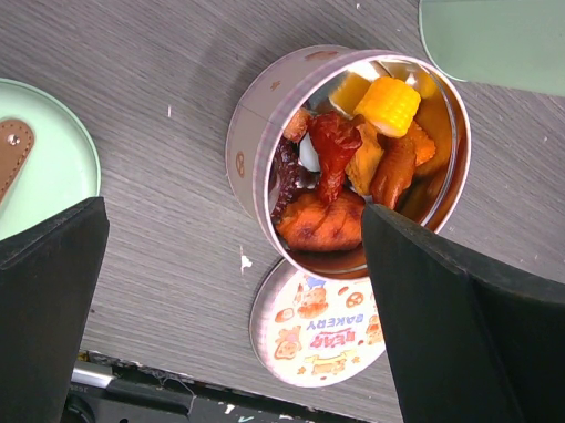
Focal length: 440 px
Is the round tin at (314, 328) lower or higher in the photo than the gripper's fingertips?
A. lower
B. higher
A. lower
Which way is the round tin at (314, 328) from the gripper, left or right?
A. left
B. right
B. right
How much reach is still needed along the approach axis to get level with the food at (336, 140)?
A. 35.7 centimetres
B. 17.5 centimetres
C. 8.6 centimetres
C. 8.6 centimetres
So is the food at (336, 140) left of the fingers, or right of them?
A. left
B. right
B. right
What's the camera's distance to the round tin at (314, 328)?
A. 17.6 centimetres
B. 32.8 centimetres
B. 32.8 centimetres
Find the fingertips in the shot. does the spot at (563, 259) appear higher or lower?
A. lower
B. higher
A. lower
